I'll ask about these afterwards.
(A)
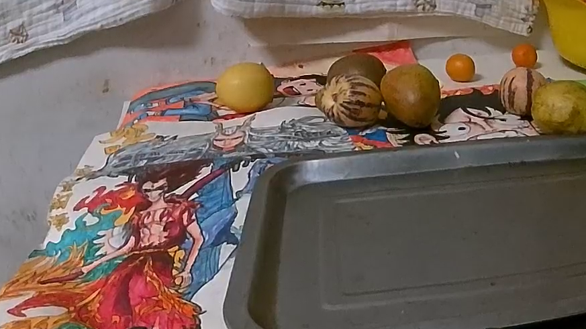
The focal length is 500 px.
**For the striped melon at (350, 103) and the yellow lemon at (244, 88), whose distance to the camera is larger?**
The yellow lemon is more distant.

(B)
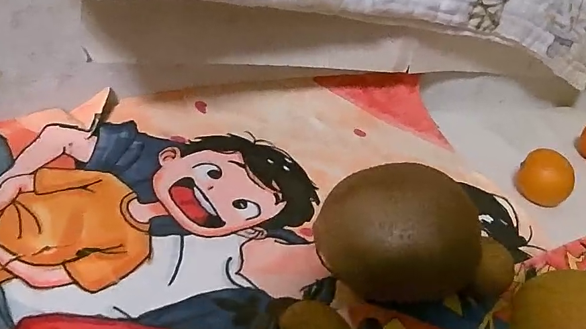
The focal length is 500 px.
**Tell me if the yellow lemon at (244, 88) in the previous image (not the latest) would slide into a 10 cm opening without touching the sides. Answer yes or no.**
yes

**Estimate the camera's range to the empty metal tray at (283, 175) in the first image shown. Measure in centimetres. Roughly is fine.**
37 cm, roughly.

